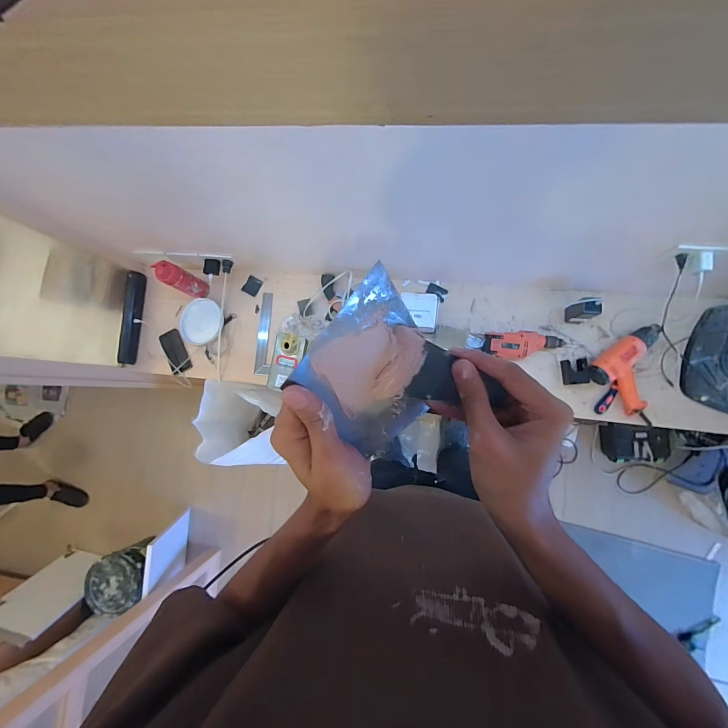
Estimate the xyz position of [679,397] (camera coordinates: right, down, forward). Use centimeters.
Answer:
(96.8, 10.3, 106.4)

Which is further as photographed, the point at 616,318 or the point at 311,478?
the point at 616,318

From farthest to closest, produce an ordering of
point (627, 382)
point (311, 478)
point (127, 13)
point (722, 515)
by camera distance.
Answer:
point (722, 515)
point (627, 382)
point (311, 478)
point (127, 13)

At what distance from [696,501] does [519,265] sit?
1524 millimetres

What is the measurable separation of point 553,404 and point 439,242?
3.290ft

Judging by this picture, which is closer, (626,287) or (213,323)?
(626,287)

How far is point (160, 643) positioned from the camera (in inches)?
11.44

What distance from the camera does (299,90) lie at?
16.5 cm

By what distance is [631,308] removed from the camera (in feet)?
3.521

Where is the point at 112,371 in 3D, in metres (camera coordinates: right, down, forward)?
(-0.979, 0.028, 1.346)

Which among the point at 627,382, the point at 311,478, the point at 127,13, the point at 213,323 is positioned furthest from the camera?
the point at 213,323

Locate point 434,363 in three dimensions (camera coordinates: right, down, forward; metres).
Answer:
(0.054, 0.000, 0.261)

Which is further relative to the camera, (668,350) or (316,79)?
(668,350)

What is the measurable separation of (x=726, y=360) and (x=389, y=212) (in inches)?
43.25

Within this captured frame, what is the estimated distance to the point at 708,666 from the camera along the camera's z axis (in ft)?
5.565

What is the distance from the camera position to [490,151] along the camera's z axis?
39.14 inches

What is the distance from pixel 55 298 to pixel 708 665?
331.3cm

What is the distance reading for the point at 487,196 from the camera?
105.3 centimetres

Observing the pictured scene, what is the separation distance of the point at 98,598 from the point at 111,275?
5.652ft

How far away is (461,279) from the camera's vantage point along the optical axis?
1169mm

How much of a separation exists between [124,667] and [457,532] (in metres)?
0.318

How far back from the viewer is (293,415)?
0.740 feet

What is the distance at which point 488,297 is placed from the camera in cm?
116.2
